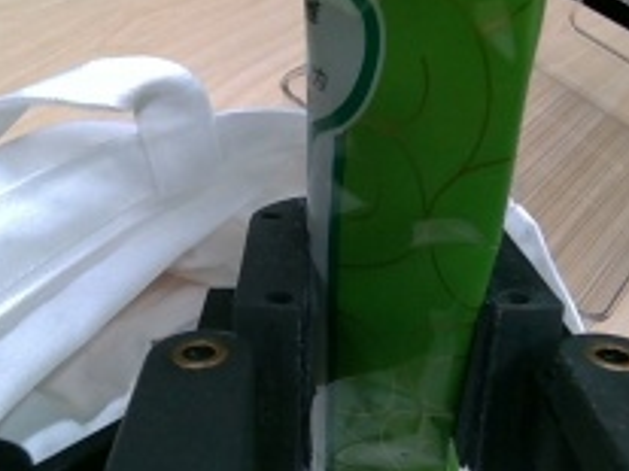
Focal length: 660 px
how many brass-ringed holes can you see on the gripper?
There are two brass-ringed holes.
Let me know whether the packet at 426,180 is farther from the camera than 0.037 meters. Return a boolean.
true
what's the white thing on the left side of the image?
a white bag with a handle
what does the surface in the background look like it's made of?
wood or wood-look laminate
